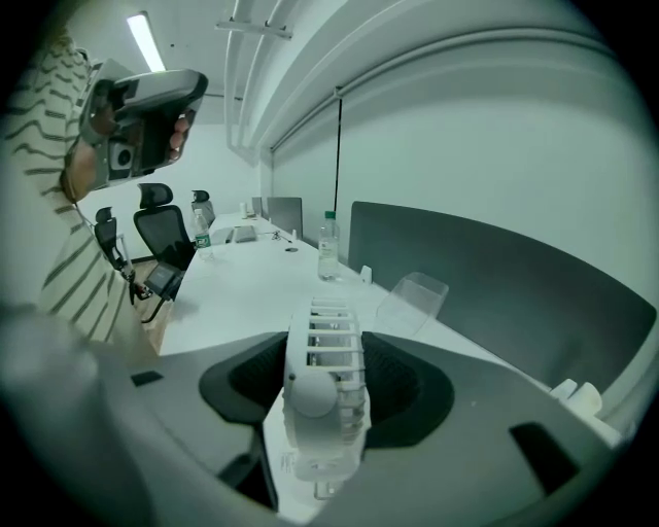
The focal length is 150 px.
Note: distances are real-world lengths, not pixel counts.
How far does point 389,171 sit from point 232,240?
972 millimetres

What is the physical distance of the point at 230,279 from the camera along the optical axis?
0.473 m

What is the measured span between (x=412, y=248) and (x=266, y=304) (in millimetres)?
394

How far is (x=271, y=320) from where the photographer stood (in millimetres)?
328

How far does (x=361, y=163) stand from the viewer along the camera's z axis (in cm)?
76.0

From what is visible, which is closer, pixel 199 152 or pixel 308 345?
pixel 308 345

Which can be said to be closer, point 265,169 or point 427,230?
point 427,230

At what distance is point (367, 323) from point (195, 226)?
73.9 centimetres

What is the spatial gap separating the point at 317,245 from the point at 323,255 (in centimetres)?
87.8

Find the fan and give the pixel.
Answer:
(325, 396)

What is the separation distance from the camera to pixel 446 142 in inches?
15.60

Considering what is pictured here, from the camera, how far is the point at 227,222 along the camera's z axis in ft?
4.809

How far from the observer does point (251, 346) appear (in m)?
0.068

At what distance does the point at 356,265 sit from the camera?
0.530 m

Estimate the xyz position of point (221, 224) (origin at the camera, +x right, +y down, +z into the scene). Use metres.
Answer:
(-1.074, -0.349, 1.362)

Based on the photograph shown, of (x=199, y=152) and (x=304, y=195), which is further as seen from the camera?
(x=199, y=152)

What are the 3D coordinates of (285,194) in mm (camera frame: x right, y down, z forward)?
(-535, -815, 1807)

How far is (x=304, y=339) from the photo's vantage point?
3.39 inches
